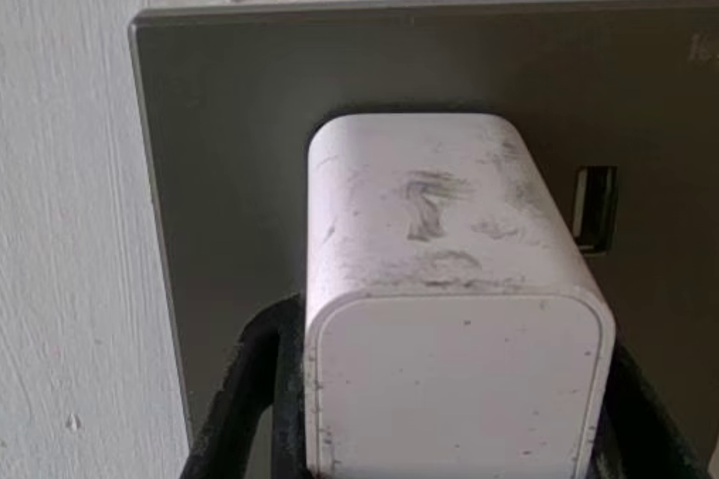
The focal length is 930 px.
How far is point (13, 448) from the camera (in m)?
0.154
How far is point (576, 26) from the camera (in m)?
0.114
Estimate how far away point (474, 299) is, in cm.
8.8
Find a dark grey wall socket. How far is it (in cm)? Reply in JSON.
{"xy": [645, 85], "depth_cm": 11.8}
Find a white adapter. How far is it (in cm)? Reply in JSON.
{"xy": [463, 330], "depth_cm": 8.9}
